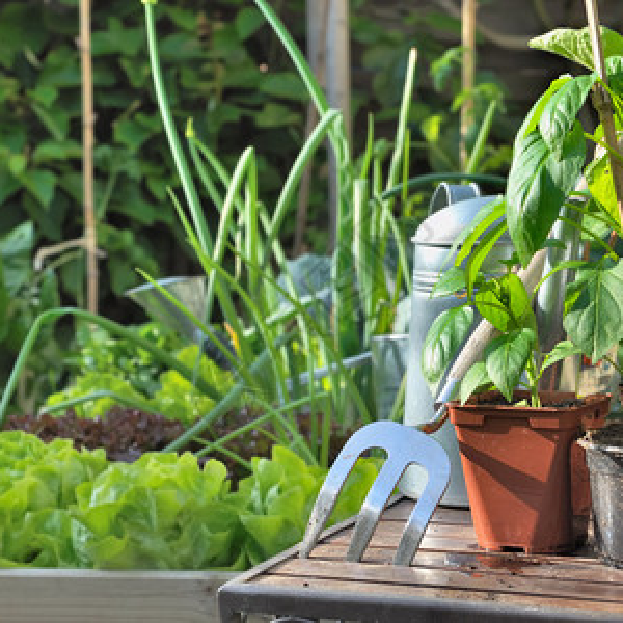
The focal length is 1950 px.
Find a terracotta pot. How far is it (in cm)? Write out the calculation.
Location: (522, 468)
Endpoints: (520, 549), (524, 393)
Apparent size = sqrt((524 - 520)^2 + (549 - 393)^2) = 156 px
Physical size ≈ 11.5 cm
Distance = focal length * physical size / apparent size = 1950 * 11.5 / 156 = 143.8 cm
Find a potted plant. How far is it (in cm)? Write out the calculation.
Location: (507, 414)
Endpoints: (478, 219), (540, 551)
Apparent size = sqrt((540 - 478)^2 + (551 - 219)^2) = 338 px
Physical size ≈ 24.9 cm
Distance = focal length * physical size / apparent size = 1950 * 24.9 / 338 = 143.7 cm
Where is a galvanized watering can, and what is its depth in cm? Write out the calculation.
Location: (424, 314)
Endpoints: (416, 497), (449, 185)
Apparent size = sqrt((449 - 416)^2 + (497 - 185)^2) = 314 px
Physical size ≈ 27.1 cm
Distance = focal length * physical size / apparent size = 1950 * 27.1 / 314 = 168.3 cm
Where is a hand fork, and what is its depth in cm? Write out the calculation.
Location: (383, 486)
Endpoints: (306, 557), (430, 439)
Apparent size = sqrt((430 - 306)^2 + (557 - 439)^2) = 171 px
Physical size ≈ 12.6 cm
Distance = focal length * physical size / apparent size = 1950 * 12.6 / 171 = 143.7 cm
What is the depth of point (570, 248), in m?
1.611
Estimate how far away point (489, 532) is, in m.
1.456
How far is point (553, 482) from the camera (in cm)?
144.0
